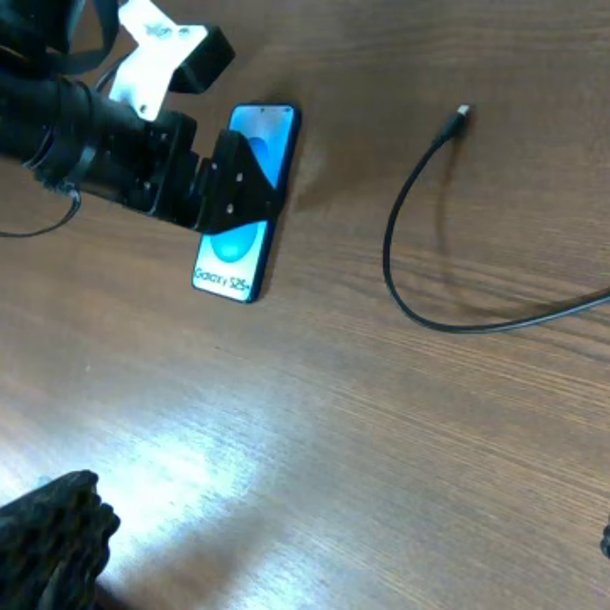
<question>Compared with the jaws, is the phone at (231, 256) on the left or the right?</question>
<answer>Left, I think.</answer>
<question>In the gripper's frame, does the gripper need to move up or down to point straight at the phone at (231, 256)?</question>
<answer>You'd move down.</answer>
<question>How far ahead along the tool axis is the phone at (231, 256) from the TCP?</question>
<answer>About 346 mm along the axis.</answer>
